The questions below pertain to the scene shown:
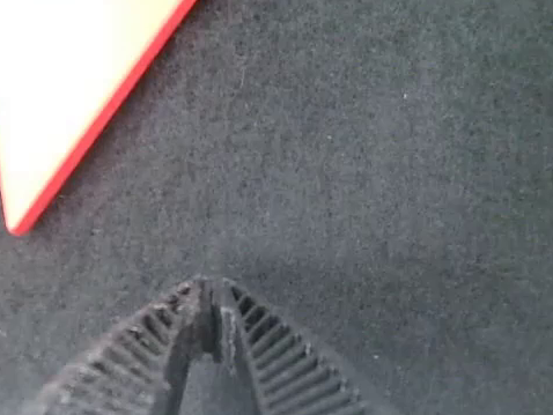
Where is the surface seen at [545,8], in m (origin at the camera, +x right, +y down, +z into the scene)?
(0.071, -0.053, 0.145)

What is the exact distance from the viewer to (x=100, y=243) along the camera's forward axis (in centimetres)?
13.5

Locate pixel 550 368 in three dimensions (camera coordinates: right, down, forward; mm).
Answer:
(71, 42, 140)

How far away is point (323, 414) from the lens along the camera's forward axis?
8.5 centimetres

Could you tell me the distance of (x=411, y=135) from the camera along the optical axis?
142 millimetres

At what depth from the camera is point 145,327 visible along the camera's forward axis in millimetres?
103

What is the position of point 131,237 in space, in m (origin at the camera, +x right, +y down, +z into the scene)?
(-0.038, 0.008, 0.135)

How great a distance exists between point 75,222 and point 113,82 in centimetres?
3.8

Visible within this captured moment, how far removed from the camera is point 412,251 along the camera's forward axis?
5.53 inches

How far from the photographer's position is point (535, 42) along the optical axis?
14.4 cm

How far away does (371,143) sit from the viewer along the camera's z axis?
0.466 feet

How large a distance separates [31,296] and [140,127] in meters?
0.05

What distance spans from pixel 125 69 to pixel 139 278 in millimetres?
54

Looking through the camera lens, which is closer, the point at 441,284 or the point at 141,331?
the point at 141,331

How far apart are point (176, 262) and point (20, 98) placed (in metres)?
0.06

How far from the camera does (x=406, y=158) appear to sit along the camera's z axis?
142mm

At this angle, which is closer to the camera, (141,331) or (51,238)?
(141,331)

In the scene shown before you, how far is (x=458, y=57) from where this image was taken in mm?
144

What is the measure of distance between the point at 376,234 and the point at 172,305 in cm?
5.8

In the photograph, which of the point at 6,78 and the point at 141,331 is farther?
the point at 6,78

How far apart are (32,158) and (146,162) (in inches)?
1.10
